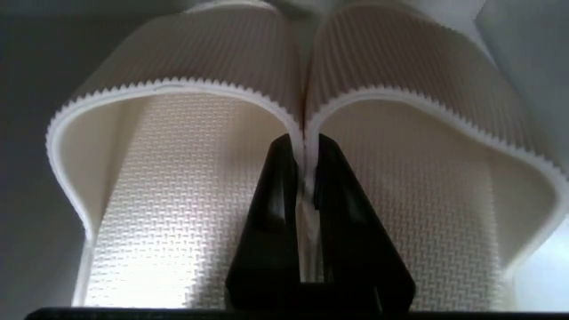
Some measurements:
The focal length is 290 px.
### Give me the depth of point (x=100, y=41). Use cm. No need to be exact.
24 cm from the camera.

